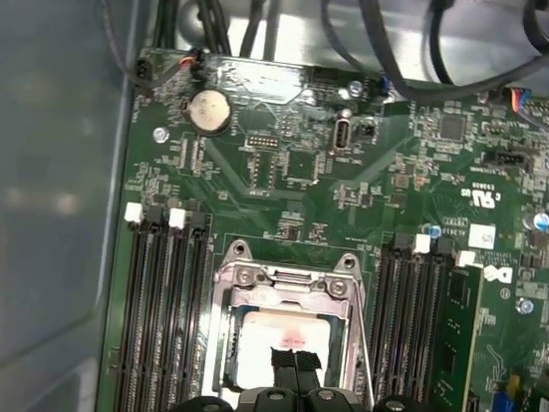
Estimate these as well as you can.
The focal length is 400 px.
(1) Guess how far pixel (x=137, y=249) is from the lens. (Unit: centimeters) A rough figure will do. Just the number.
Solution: 20
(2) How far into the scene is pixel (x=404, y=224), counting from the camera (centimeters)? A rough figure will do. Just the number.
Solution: 20
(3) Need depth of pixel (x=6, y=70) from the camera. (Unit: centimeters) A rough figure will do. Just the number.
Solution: 11
